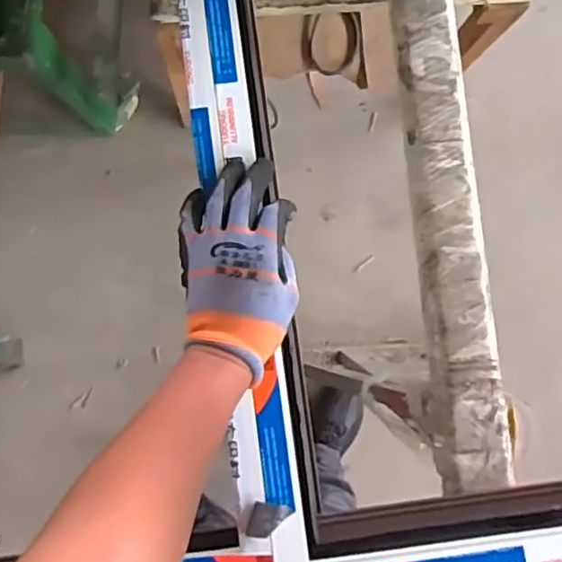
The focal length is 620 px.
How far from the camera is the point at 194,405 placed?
446 millimetres

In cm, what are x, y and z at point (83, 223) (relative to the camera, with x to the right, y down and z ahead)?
(-48.3, -14.6, 146.1)

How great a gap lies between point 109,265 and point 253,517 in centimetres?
103.3

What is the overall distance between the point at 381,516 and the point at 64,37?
1348 millimetres

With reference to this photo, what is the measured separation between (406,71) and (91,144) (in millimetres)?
1011

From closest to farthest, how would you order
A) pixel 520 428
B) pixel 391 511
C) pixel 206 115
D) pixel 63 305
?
pixel 206 115 → pixel 391 511 → pixel 520 428 → pixel 63 305

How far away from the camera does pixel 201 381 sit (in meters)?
0.460

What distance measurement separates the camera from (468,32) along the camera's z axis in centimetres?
95.1

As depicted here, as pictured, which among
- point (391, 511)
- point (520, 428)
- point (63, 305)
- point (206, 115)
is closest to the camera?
point (206, 115)

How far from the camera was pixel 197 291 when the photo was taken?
503 mm

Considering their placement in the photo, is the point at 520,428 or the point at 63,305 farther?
the point at 63,305

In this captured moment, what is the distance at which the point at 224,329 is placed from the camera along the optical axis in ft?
1.618

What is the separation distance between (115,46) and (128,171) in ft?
0.981

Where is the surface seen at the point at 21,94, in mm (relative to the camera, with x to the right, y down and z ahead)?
(-613, -441, 1362)

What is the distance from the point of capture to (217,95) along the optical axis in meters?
0.535

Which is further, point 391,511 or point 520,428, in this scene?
point 520,428

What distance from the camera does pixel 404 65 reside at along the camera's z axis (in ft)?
2.030

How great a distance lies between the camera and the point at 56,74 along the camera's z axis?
82.6 cm

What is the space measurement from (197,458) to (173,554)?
58 mm

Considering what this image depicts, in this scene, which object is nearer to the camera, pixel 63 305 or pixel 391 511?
pixel 391 511

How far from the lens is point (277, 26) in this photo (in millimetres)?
1181

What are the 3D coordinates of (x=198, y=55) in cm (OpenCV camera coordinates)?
(-7.6, -20.8, 53.4)
